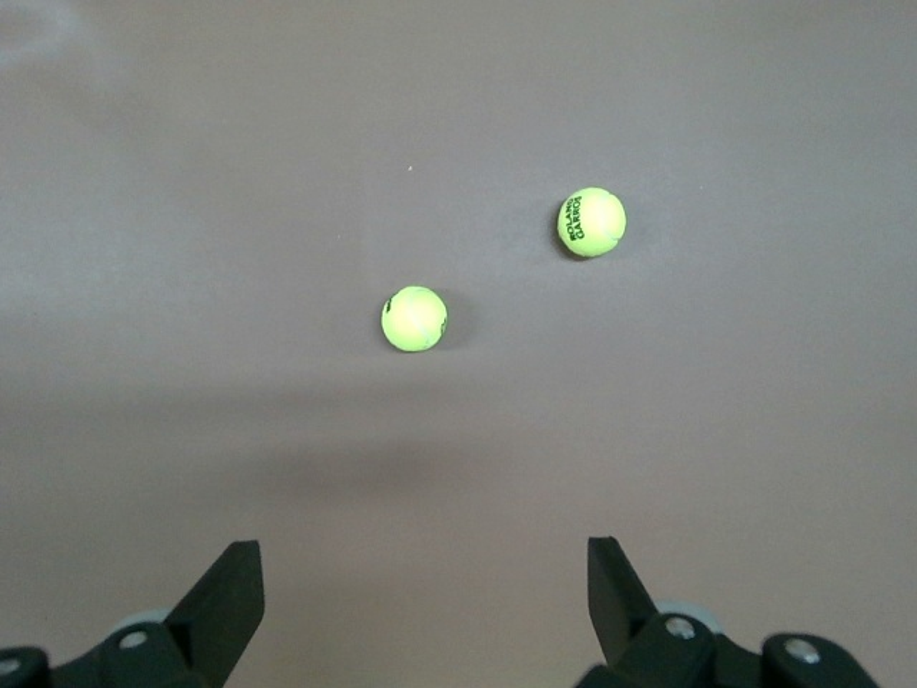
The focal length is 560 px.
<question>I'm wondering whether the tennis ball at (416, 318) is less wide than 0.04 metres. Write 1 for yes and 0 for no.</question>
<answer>0</answer>
